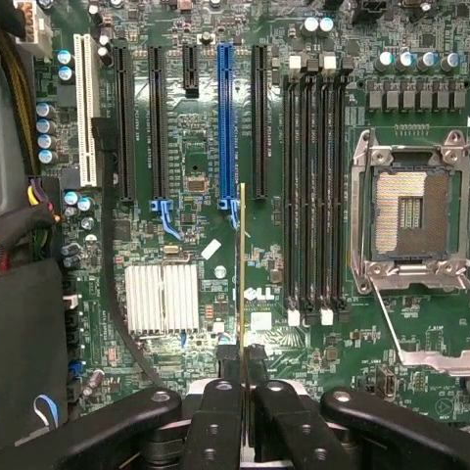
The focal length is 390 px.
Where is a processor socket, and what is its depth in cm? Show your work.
Location: (415, 210)
Opposite edges: (409, 285), (410, 145)
Span in the image = √((410 − 409)² + (285 − 145)²) = 140 px
True span ≈ 8.6 cm
Depth = focal length × true span / span in the image = 390 × 8.6 / 140 = 24.0 cm
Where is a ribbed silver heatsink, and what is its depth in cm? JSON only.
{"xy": [164, 297], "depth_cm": 24.0}
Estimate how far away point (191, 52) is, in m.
0.224
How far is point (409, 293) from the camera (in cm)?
25.1
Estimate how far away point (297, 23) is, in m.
0.232
